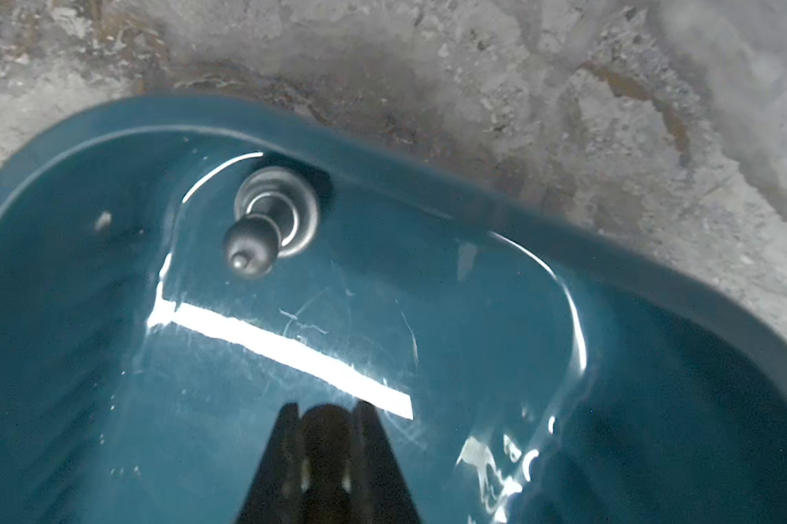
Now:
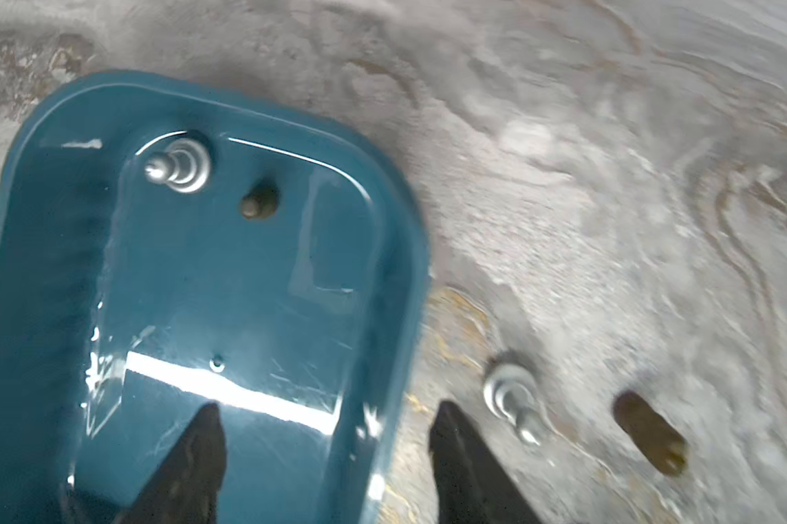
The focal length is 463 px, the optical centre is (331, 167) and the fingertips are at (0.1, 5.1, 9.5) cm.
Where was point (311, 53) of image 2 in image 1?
[518, 45]
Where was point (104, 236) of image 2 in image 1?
[137, 300]
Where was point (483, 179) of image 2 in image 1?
[773, 298]
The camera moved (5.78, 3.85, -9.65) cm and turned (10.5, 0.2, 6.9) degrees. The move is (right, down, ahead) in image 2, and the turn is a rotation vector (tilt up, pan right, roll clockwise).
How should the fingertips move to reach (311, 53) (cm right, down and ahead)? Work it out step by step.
In image 1: (518, 45)
Lens distortion: small
Without the rotation = (518, 45) rotated by (-10.5, -0.2, -6.9) degrees = (499, 112)
Parallax in x = 499 − 311 = 188 px
Pixels from centre = 499 − 331 = 168 px
Depth = (focal length × move right − pixels from centre × move ahead) / parallax = (463 × 5.78 − 168 × (-9.65)) / 188 = (2676.14 − (-1621.2)) / 188 = 4297.34 / 188 = 22.9 cm
Right of the camera ≈ -1.0 cm
Down from the camera ≈ -5.2 cm
From the fingertips = (right, down, depth) − fingertips = (-1.0, -5.2, 22.9) − (0.1, 5.1, 9.5) = (-1.1, -10.3, 13.4) cm
Between the fingers? no
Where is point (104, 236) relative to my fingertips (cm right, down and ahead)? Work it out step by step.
In image 1: (137, 300)
Lens distortion: small
Without the rotation = (137, 300) rotated by (-10.5, -0.2, -6.9) degrees = (144, 423)
Parallax in y = 423 − 236 = 187 px
Pixels from centre = 423 − 167 = 256 px
Depth = (focal length × move down − pixels from centre × move ahead) / parallax = (463 × 3.85 − 256 × (-9.65)) / 187 = (1782.55 − (-2470.4)) / 187 = 4252.95 / 187 = 22.7 cm
Right of the camera ≈ -11.1 cm
Down from the camera ≈ 3.2 cm
From the fingertips = (right, down, depth) − fingertips = (-11.1, 3.2, 22.7) − (0.1, 5.1, 9.5) = (-11.2, -1.9, 13.2) cm
Between the fingers? no
